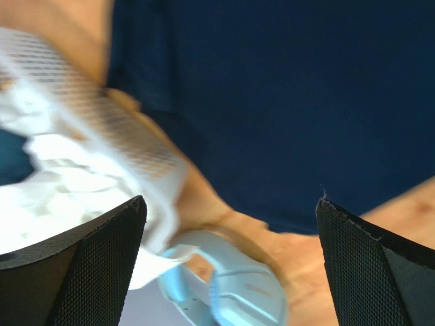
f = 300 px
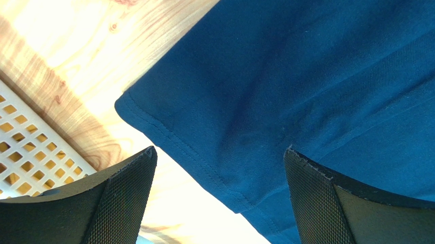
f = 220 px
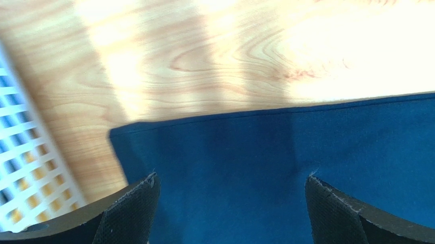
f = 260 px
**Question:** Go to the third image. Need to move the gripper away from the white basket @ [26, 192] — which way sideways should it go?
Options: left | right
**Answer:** right

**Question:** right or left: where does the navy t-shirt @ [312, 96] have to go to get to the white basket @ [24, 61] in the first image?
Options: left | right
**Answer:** left

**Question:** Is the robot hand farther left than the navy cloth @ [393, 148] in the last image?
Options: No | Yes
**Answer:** Yes

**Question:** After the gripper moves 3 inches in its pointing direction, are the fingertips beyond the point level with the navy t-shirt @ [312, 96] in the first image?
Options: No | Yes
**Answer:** No

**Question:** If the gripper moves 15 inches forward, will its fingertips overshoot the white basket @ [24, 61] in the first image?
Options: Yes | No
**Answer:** Yes

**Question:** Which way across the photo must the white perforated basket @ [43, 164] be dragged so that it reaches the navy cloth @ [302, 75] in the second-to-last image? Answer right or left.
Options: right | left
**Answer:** right

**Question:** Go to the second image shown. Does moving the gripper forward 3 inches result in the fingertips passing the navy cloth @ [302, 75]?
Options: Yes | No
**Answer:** Yes

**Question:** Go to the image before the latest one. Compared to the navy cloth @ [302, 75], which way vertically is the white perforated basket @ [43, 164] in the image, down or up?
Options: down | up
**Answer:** down

